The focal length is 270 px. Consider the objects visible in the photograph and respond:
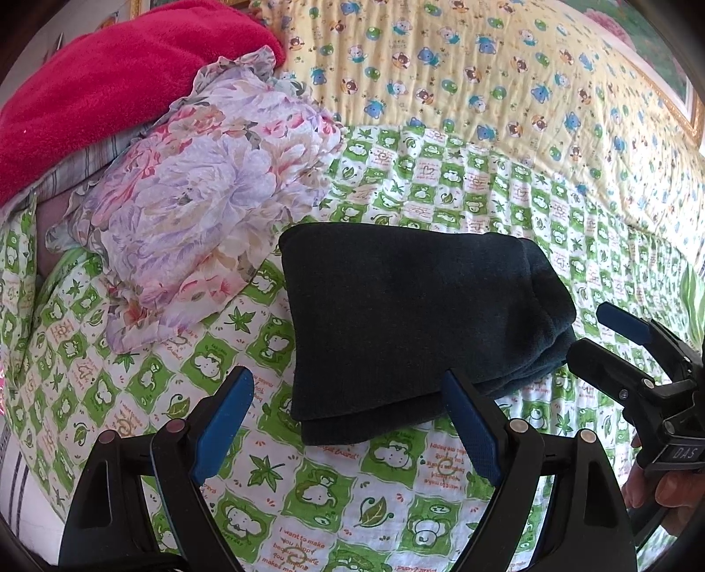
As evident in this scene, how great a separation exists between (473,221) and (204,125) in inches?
15.01

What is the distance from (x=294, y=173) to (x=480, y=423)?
36.7 centimetres

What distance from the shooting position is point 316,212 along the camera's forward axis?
13.06 inches

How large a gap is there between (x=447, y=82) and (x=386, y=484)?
1.753 ft

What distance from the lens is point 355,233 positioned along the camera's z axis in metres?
0.200

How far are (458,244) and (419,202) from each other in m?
0.188

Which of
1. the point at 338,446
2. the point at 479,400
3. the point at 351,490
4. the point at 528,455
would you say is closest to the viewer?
the point at 528,455

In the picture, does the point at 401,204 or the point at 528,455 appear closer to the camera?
the point at 528,455

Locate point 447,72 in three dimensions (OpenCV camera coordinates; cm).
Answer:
(16.6, -37.0, 31.2)

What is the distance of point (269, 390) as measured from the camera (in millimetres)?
195

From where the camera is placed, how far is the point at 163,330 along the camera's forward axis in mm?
192

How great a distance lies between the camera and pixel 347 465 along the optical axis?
16.0cm

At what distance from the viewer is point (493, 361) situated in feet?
0.526

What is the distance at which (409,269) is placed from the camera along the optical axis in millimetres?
186

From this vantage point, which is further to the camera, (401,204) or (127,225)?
(401,204)

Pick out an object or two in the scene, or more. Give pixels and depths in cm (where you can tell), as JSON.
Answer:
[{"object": "yellow bear-print quilt", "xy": [485, 75]}, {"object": "dark pants", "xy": [410, 321], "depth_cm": 16.6}, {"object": "red blanket", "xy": [110, 79]}, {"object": "green-and-white checked bedspread", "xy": [353, 493], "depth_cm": 14.8}]

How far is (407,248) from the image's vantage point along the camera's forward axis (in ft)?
0.641

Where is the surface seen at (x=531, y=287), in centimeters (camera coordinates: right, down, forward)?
(15.7, -0.7, 19.2)
